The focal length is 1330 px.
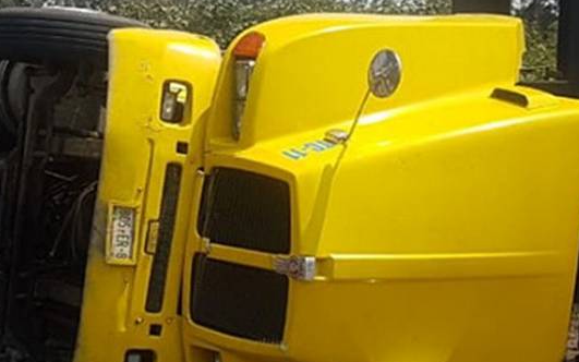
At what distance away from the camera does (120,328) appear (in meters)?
6.31

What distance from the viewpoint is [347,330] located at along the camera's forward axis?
5916mm

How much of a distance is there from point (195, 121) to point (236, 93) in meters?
0.28

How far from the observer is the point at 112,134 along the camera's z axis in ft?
20.7

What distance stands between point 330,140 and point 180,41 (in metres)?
1.05

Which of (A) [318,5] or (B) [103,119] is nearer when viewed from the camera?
(B) [103,119]

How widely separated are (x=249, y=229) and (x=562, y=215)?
1.55 metres

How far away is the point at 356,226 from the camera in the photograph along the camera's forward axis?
587cm

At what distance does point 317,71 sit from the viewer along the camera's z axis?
626 centimetres

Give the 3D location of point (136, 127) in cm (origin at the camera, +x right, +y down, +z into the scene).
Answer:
(-73, -26, 635)

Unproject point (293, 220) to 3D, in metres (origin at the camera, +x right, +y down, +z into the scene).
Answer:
(0.02, 0.17, 5.80)

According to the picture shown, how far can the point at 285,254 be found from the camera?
5.87 meters

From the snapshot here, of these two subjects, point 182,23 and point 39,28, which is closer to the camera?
point 39,28

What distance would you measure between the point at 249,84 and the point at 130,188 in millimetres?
754

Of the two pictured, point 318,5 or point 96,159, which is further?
point 318,5

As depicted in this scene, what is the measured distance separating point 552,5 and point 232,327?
30.7m

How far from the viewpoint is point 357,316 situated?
593 cm

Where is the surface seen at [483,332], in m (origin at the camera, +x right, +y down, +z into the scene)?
(0.92, 0.72, 6.33)

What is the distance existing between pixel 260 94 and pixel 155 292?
109 cm

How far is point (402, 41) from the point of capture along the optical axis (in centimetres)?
647

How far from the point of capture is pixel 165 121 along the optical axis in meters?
6.43
